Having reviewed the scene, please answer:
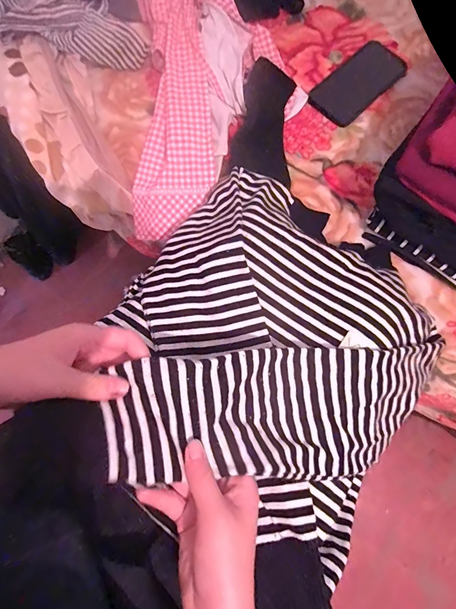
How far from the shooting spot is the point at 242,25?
0.503m

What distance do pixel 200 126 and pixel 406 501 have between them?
113.0cm

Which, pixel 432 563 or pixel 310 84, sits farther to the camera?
pixel 432 563

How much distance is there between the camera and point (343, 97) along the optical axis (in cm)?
51.8

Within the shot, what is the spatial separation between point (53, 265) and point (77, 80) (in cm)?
78.7

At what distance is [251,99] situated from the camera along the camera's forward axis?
491 mm

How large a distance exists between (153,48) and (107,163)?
0.596 ft

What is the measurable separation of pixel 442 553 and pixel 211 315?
1074mm

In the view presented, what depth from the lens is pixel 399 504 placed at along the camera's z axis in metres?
0.991

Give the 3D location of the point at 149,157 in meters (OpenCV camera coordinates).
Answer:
(-0.117, -0.219, 0.498)

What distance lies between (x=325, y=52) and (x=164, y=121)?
0.302 m

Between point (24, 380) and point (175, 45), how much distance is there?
506 millimetres

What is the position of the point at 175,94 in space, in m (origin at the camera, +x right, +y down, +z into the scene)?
(-0.075, -0.299, 0.477)

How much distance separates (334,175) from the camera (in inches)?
19.06

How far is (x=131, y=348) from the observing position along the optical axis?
288mm

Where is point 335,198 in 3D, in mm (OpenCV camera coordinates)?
(152, -150, 474)

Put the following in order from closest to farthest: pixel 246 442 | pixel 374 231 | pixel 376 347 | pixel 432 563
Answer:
pixel 246 442 < pixel 376 347 < pixel 374 231 < pixel 432 563

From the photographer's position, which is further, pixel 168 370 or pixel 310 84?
pixel 310 84

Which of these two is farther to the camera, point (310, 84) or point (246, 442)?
point (310, 84)

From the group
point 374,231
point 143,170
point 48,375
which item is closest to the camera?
point 48,375

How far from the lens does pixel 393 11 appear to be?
1.936 feet

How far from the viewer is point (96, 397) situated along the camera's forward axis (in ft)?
0.875

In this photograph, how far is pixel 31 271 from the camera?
1143 millimetres
